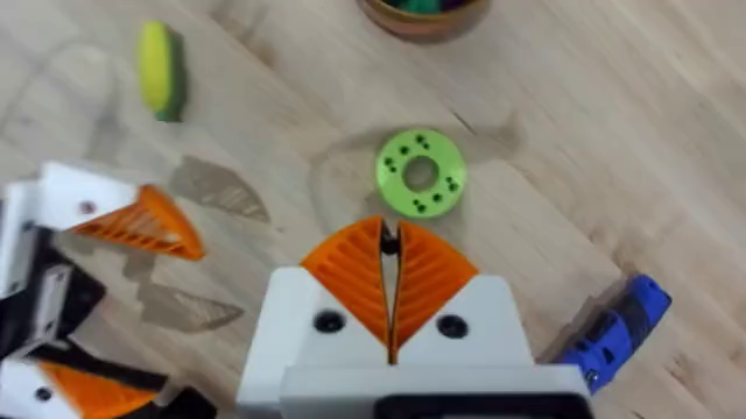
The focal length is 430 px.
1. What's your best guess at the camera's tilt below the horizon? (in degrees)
80
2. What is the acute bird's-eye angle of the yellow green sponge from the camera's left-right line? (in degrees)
89
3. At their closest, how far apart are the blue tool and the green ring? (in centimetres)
20.0
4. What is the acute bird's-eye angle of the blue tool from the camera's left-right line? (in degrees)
49
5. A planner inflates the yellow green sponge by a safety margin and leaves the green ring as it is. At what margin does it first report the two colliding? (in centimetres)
19.5
